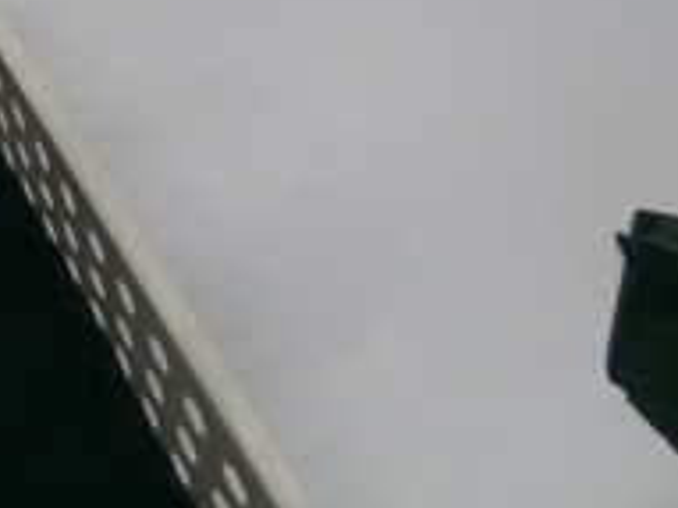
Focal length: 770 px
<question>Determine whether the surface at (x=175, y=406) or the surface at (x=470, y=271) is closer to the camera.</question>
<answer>the surface at (x=175, y=406)</answer>
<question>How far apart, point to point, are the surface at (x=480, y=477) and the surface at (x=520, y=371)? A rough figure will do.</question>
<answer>38 mm</answer>
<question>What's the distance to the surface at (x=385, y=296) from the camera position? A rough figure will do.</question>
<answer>260 mm</answer>
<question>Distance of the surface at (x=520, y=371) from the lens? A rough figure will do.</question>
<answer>256 mm</answer>
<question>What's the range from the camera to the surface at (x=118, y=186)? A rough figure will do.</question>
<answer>261 mm</answer>
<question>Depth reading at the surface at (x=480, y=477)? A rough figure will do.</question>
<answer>235 mm</answer>
